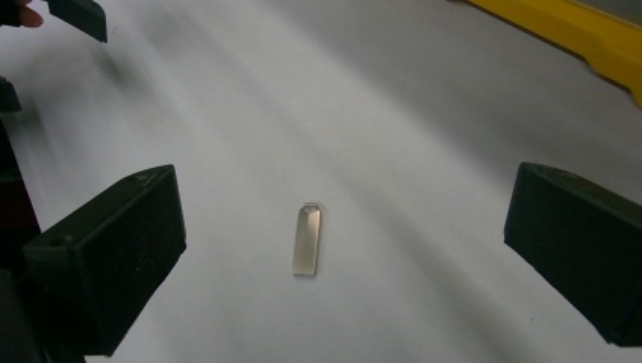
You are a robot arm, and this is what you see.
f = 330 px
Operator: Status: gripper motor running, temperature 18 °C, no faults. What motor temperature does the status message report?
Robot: 18 °C
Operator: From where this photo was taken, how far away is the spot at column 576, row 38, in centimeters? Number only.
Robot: 15.9
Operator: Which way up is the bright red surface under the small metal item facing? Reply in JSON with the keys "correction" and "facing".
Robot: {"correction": "the surface is white or light grey, not bright red", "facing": "up"}
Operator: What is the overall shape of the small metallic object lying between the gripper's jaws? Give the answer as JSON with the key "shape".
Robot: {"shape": "long thin rectangle"}
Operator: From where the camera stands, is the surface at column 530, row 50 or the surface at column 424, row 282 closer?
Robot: surface at column 424, row 282
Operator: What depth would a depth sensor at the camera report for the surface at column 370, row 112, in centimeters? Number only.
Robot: 19.6
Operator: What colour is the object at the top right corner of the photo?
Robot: Yellow
